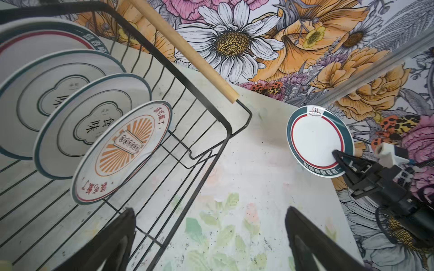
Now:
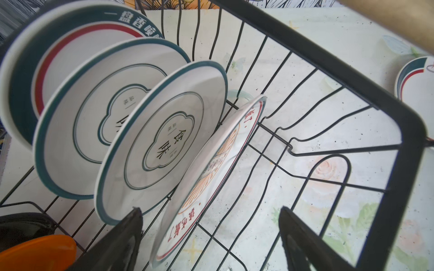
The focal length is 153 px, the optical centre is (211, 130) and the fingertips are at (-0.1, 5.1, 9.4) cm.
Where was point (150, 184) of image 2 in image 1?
[76, 155]
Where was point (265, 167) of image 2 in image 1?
[170, 163]
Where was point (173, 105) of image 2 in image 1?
[110, 95]
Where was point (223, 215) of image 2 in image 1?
[129, 196]
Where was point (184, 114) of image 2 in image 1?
[115, 105]
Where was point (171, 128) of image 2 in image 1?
[104, 111]
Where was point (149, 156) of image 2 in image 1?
[80, 126]
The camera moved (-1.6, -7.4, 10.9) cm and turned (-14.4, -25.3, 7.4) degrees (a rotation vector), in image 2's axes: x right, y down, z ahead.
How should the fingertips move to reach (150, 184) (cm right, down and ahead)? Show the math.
Match in image 1: (76, 155)
Lens distortion: small
Without the rotation = (76, 155) rotated by (14.4, 25.3, -7.4) degrees = (169, 124)
Parallax in y = 124 - 184 = -60 px
Pixels from centre = 124 - 130 = -6 px
Depth = (focal length × move down - pixels from centre × move ahead) / parallax = (153 × (-7.4) - (-6) × 10.9) / (-60) = (-1132.2 - (-65.4)) / (-60) = -1066.8 / (-60) = 17.8 cm
Right of the camera ≈ -7.1 cm
Down from the camera ≈ 5.9 cm
From the fingertips = (right, down, depth) - fingertips = (-7.1, 5.9, 17.8) - (-0.1, 5.1, 9.4) = (-7.0, 0.8, 8.4) cm
Would closing now pinch that exact spot? no
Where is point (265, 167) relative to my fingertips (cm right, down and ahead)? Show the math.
Match in image 1: (170, 163)
Lens distortion: small
Without the rotation = (170, 163) rotated by (14.4, 25.3, -7.4) degrees = (241, 124)
Parallax in y = 124 - 167 = -43 px
Pixels from centre = 124 - 130 = -6 px
Depth = (focal length × move down - pixels from centre × move ahead) / parallax = (153 × (-7.4) - (-6) × 10.9) / (-43) = (-1132.2 - (-65.4)) / (-43) = -1066.8 / (-43) = 24.8 cm
Right of the camera ≈ 8.8 cm
Down from the camera ≈ 5.7 cm
From the fingertips = (right, down, depth) - fingertips = (8.8, 5.7, 24.8) - (-0.1, 5.1, 9.4) = (8.9, 0.6, 15.4) cm
Would closing now pinch that exact spot? no
